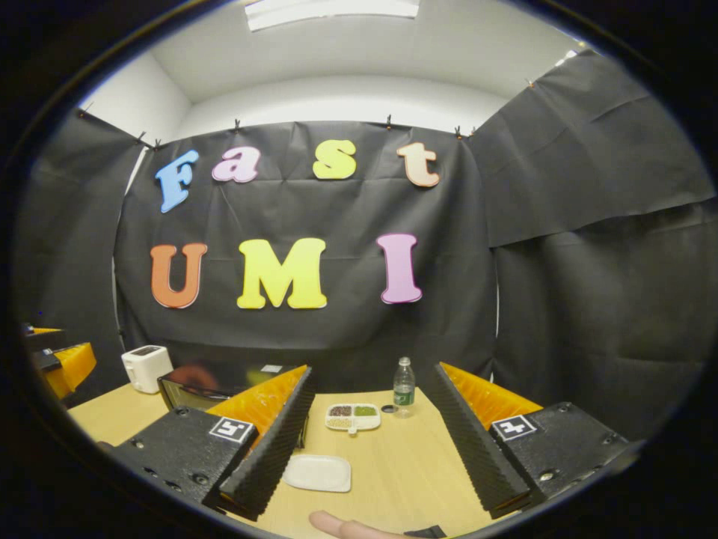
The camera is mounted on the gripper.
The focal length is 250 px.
How far away from the viewer does the spot at pixel <176, 207> sit?
Answer:
0.833 m
The spot at pixel <355, 311>: less than 1.7 m from camera?
Answer:
yes
Camera-to-spot at pixel <178, 272> range?
Answer:
0.819 m
Looking at this photo, is the spot at pixel <323, 344> or the spot at pixel <285, 108> farther from where the picture was taken?
Answer:
the spot at pixel <285, 108>
